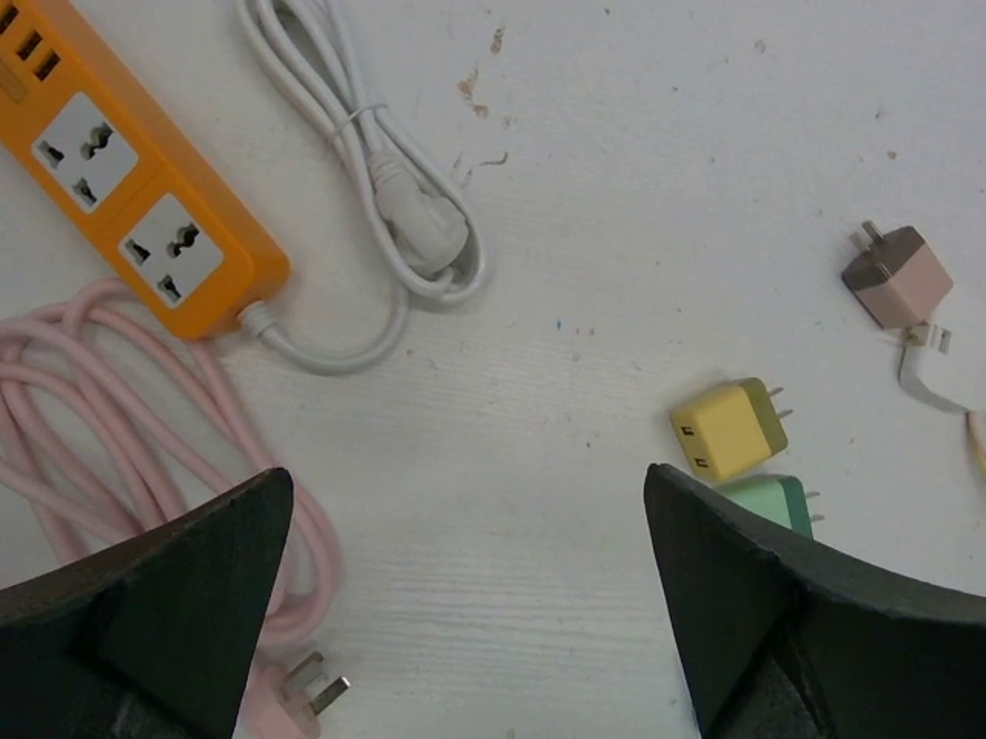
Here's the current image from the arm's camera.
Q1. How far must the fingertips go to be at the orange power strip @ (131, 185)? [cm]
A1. 19 cm

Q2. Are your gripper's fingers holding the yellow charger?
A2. No, they aren't.

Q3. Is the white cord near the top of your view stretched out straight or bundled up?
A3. Most of the white cord is looped and tied into a bundle.

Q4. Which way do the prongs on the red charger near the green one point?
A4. The charger next to the green one is yellow, not red, and its prongs point to the right.

